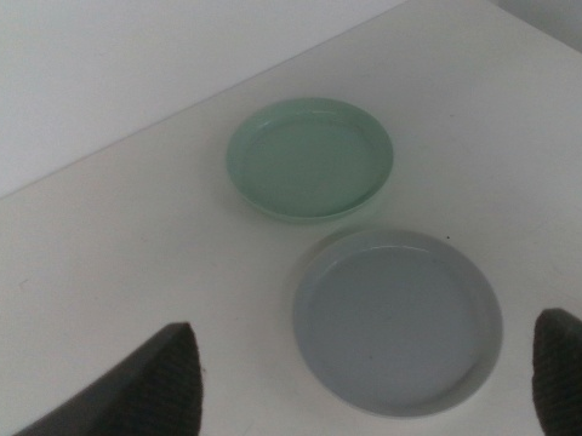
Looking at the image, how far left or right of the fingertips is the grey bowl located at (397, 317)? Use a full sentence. With respect to the gripper tips, the lateral displacement of the grey bowl located at (397, 317) is 1.5 inches to the right.
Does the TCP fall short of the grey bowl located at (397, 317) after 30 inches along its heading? no
